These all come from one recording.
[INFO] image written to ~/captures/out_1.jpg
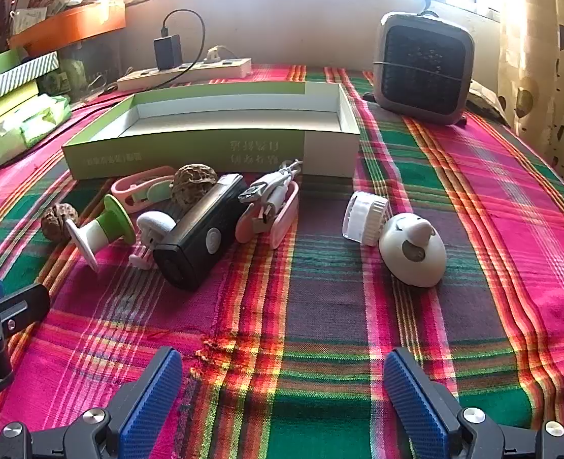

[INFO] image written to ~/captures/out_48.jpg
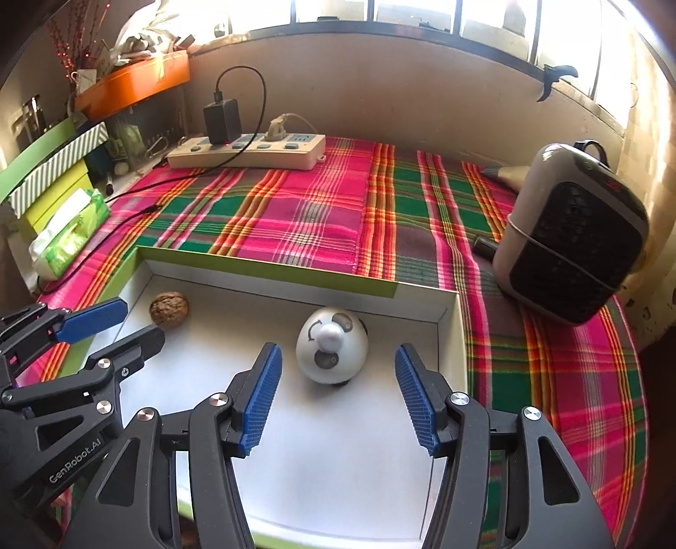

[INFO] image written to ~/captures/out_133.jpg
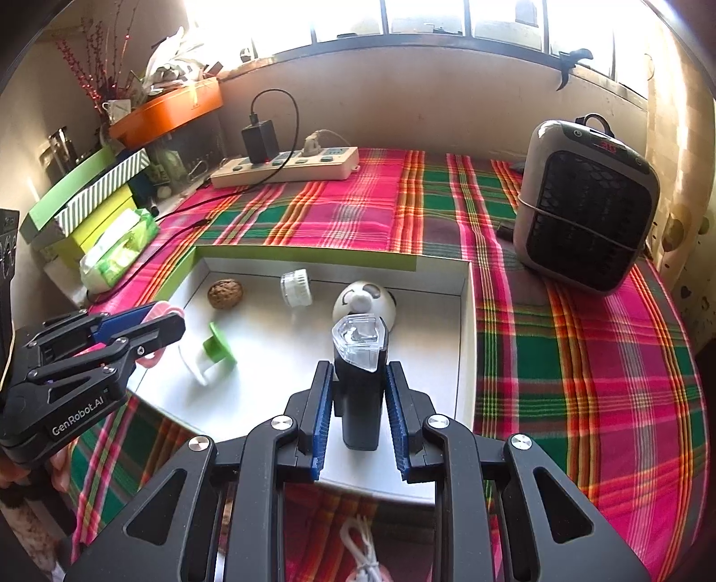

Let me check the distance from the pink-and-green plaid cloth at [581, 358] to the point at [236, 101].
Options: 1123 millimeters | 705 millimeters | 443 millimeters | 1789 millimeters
705 millimeters
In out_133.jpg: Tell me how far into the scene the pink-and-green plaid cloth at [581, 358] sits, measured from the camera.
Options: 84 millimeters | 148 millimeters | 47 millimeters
148 millimeters
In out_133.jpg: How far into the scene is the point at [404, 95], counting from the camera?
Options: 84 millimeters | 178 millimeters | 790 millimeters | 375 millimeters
375 millimeters
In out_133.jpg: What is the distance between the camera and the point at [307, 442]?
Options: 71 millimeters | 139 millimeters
71 millimeters
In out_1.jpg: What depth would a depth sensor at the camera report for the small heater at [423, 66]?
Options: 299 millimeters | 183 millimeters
299 millimeters
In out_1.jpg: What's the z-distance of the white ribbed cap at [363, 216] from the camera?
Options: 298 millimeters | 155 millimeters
155 millimeters
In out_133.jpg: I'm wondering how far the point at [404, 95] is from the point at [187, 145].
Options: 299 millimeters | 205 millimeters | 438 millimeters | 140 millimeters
438 millimeters
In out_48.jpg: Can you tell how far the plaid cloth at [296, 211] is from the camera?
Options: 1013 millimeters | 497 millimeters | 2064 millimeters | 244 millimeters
244 millimeters
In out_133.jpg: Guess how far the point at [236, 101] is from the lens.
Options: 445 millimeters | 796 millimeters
445 millimeters
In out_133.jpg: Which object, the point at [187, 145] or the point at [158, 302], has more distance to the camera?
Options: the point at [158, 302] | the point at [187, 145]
the point at [187, 145]
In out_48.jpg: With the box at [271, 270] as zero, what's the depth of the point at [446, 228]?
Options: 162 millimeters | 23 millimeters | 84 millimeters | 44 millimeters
84 millimeters
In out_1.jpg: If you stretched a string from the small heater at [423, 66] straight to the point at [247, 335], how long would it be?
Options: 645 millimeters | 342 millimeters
342 millimeters
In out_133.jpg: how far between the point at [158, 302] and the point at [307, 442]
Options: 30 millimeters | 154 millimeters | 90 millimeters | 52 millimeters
154 millimeters
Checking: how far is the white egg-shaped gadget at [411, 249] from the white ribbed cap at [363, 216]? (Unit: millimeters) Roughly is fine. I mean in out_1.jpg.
30 millimeters
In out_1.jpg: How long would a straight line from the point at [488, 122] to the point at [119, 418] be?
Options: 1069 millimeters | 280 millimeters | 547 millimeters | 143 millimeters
547 millimeters
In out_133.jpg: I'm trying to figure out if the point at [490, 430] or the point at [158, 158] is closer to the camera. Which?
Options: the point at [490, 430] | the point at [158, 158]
the point at [490, 430]
